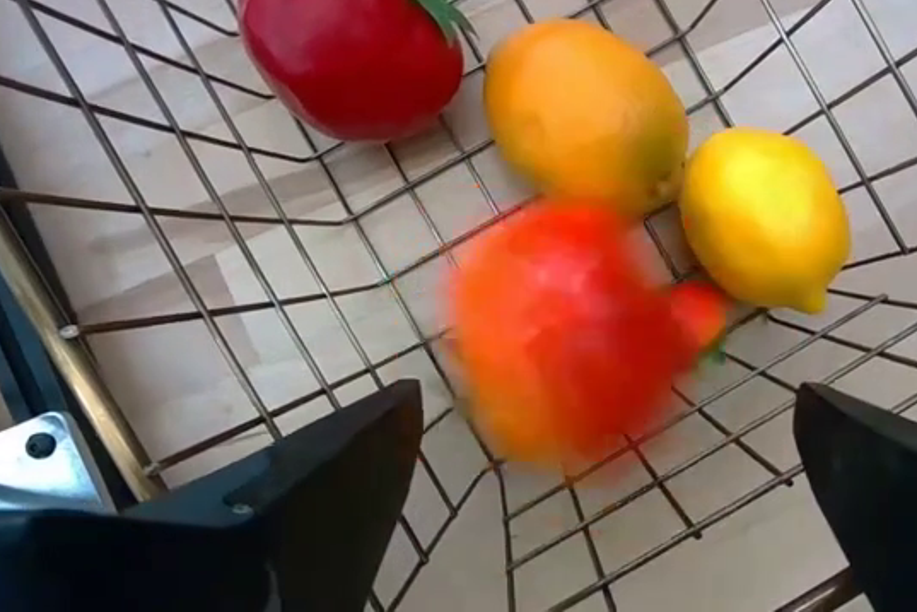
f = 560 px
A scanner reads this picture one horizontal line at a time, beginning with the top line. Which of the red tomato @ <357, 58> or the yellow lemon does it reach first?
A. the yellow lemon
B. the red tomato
B.
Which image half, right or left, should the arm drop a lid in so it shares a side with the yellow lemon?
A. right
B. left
A.
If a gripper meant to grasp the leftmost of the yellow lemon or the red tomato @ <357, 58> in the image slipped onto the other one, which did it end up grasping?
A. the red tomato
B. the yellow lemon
B.
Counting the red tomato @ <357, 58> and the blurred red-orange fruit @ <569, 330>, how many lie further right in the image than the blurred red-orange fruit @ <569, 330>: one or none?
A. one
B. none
B.
